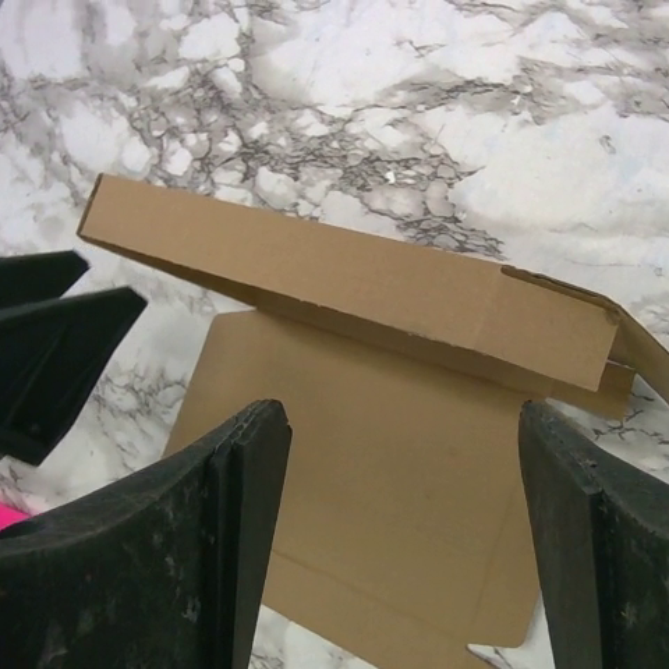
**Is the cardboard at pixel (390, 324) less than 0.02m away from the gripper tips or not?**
no

